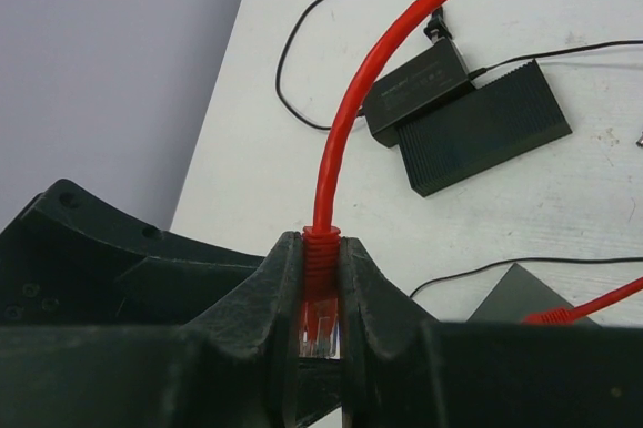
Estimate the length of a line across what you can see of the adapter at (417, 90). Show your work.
Physical size ≈ 10.6 cm
Edge pixels: (367, 125), (461, 60)
Apparent size = √((461 - 367)² + (125 - 60)²) = 114 px
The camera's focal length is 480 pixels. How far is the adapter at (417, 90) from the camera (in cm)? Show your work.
Depth = focal length × physical size / apparent size = 480 × 10.6 / 114 = 44.6 cm
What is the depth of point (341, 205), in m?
0.508
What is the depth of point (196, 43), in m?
0.732
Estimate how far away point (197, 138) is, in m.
0.745
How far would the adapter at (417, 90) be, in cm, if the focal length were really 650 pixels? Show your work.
Depth = focal length × physical size / apparent size = 650 × 10.6 / 114 = 60.4 cm
